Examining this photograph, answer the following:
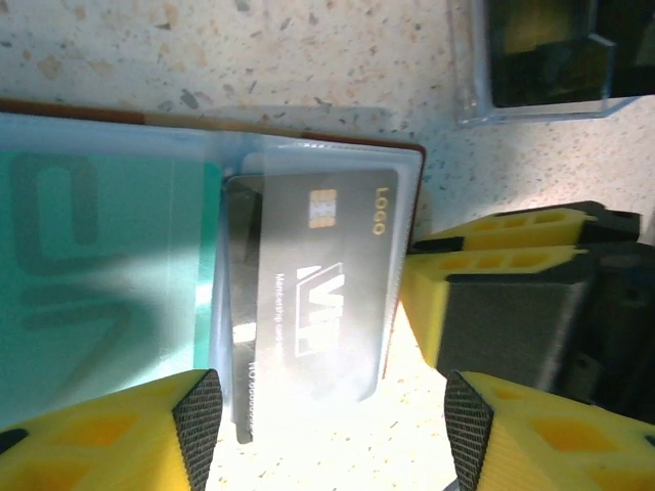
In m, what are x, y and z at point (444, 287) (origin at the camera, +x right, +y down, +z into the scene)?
(0.036, 0.013, 0.123)

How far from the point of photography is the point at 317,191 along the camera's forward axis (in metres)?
0.111

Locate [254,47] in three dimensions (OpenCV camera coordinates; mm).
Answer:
(-19, -51, 102)

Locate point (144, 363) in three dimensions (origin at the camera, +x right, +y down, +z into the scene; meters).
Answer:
(-0.045, 0.029, 0.098)

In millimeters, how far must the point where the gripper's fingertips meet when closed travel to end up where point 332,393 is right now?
48

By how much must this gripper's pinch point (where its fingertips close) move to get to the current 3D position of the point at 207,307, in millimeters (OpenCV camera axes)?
(-33, -18, 11)

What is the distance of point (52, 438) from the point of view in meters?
0.061

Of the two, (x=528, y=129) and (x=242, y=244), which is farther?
(x=528, y=129)

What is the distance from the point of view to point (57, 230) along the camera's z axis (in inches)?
3.15

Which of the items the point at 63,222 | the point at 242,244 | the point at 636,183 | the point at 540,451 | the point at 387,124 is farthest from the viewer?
the point at 636,183

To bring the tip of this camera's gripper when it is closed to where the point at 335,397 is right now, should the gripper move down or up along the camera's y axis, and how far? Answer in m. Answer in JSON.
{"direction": "down", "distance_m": 0.019}

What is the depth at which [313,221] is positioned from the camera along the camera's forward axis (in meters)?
0.113

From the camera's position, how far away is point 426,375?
0.212 meters

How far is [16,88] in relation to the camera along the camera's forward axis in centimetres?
7.7

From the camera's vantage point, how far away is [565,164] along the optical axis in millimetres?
233

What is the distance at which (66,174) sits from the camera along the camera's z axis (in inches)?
3.09

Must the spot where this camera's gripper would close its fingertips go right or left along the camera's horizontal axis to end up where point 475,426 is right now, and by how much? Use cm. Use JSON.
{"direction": "right", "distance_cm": 2.8}

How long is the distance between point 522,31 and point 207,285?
13.5 centimetres

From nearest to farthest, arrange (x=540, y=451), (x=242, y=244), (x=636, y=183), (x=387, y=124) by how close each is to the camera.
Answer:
(x=540, y=451), (x=242, y=244), (x=387, y=124), (x=636, y=183)

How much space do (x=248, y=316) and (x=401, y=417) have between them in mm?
138

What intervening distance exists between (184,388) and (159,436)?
0.015m

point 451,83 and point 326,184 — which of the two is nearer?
point 326,184

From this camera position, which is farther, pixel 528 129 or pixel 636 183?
pixel 636 183

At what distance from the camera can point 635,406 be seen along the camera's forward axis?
10.5cm

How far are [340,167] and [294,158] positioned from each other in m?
0.014

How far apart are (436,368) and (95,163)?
118 millimetres

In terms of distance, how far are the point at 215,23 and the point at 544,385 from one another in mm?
131
